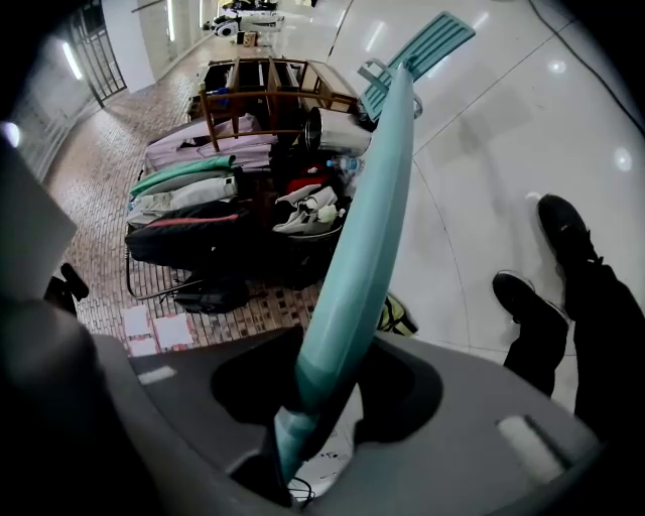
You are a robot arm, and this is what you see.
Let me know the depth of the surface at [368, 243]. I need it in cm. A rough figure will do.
7
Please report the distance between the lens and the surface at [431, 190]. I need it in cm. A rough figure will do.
45
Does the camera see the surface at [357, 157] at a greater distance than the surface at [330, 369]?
yes
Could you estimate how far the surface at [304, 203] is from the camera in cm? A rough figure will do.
73
